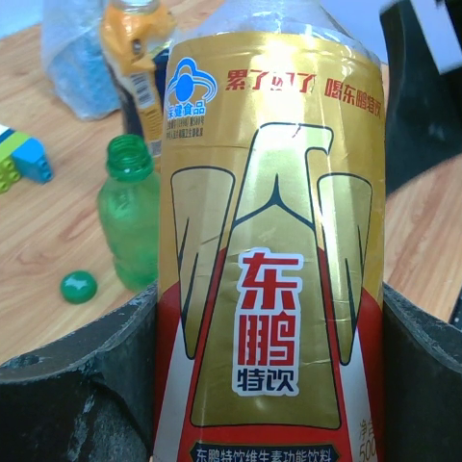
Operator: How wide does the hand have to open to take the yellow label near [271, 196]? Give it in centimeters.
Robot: 5.6cm
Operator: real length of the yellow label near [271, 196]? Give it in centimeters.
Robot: 8.5cm
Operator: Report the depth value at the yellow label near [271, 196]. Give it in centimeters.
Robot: 9.2cm
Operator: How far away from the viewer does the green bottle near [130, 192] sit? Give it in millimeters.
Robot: 284mm
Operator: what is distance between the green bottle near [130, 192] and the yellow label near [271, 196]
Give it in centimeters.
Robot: 21.7cm
